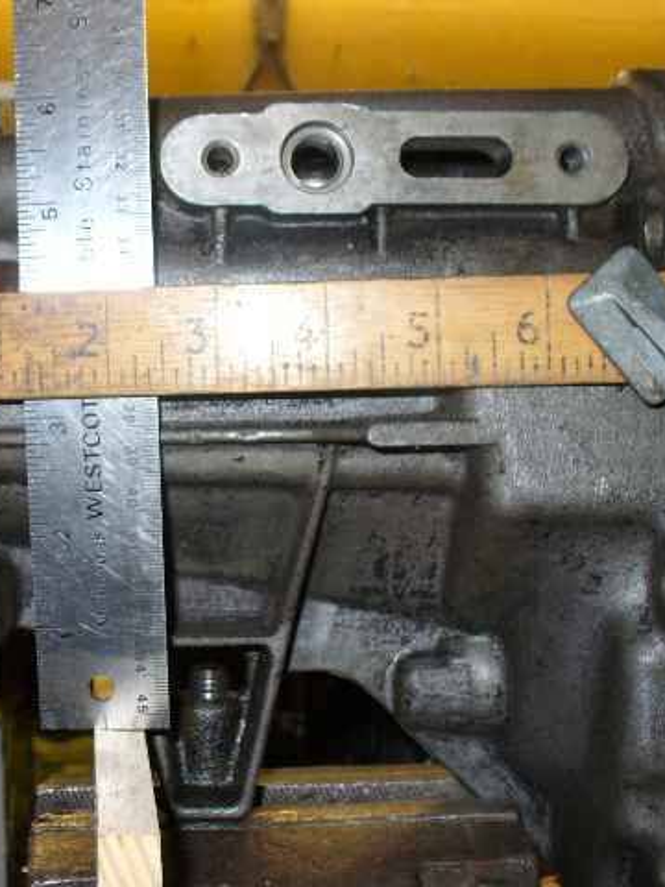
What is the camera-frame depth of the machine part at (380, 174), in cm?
31.1
